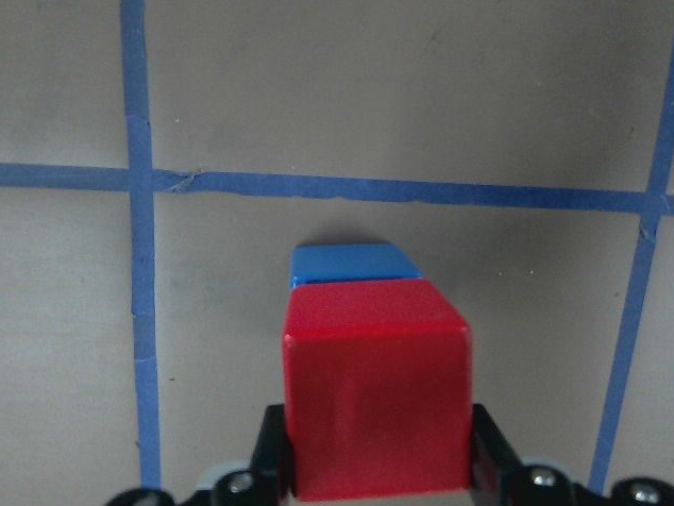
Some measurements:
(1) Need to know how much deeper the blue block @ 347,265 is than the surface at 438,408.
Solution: 6.4cm
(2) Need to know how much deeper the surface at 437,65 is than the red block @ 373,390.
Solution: 8.5cm
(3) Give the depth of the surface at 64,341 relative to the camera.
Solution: 22.9cm
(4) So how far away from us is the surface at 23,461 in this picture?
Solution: 24.2cm
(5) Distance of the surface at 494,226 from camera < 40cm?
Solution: yes
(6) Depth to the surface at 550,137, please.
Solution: 22.3cm
